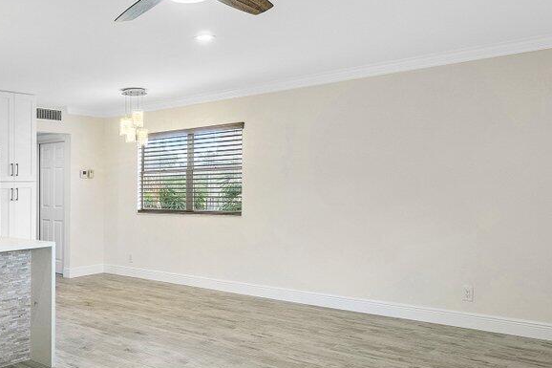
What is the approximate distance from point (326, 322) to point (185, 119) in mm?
3317

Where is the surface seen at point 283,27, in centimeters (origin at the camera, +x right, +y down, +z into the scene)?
(2, -119, 424)

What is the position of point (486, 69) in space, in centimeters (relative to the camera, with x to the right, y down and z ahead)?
(182, -104, 545)

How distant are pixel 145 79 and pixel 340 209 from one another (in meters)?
2.56

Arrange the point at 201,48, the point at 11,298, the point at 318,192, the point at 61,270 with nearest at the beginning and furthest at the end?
the point at 11,298 < the point at 201,48 < the point at 318,192 < the point at 61,270

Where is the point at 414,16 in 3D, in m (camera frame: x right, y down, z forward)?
(0.95, -1.21, 4.26)

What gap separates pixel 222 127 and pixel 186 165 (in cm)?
80

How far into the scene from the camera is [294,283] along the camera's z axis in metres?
6.44

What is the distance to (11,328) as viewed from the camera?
375 centimetres

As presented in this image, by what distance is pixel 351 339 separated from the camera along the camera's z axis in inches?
196

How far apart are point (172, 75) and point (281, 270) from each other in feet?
8.50

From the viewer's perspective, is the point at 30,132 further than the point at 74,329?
Yes

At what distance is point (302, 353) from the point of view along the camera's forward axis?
4511 millimetres

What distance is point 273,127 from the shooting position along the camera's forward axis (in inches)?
259

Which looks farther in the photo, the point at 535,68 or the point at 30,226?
the point at 30,226

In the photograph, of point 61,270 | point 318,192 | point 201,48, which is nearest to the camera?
point 201,48

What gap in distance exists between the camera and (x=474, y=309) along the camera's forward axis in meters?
5.52

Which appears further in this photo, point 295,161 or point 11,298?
point 295,161

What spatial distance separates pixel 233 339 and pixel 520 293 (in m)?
2.53

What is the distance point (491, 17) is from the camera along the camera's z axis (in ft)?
14.6

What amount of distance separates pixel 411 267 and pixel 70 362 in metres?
3.44

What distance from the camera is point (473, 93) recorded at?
18.1 feet

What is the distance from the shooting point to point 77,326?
487 cm
